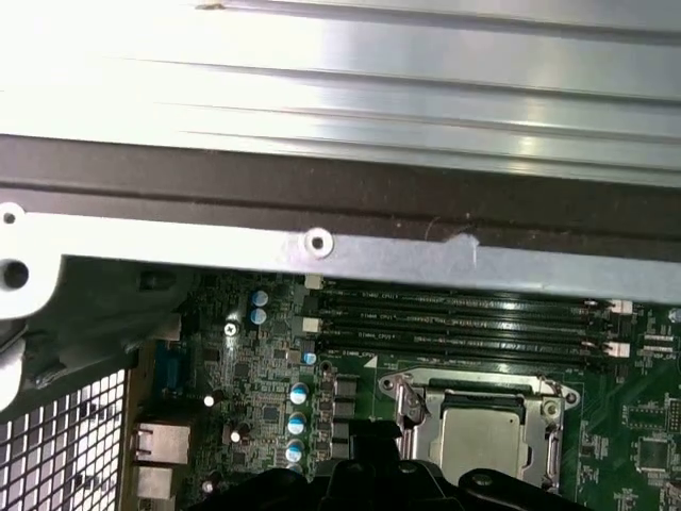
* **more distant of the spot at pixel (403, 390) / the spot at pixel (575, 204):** spot at pixel (403, 390)
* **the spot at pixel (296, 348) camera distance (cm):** 21.5
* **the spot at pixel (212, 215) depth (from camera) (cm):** 6.7
